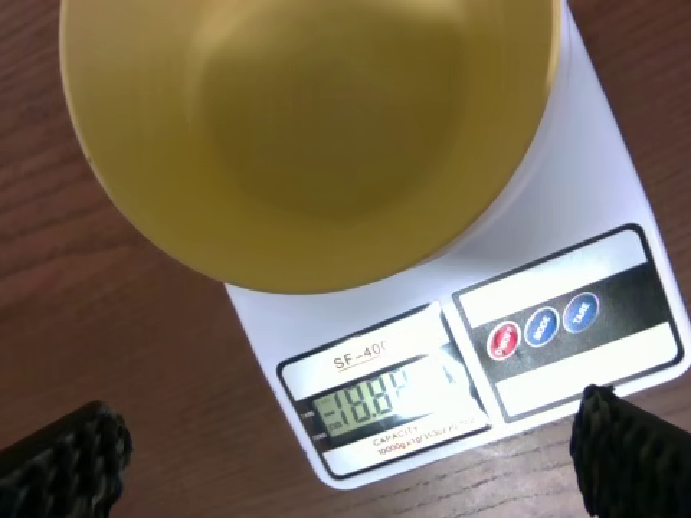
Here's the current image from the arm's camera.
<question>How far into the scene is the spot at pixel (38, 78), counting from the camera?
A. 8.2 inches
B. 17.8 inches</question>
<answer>A</answer>
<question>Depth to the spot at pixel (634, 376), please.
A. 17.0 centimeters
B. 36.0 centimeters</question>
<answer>A</answer>
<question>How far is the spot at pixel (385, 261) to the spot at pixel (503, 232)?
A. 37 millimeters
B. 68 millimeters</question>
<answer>B</answer>
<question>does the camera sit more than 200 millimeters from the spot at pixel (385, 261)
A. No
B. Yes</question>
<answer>A</answer>
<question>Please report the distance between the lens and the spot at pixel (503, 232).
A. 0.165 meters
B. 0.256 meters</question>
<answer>A</answer>
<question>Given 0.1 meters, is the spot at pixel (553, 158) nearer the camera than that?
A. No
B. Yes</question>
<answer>A</answer>
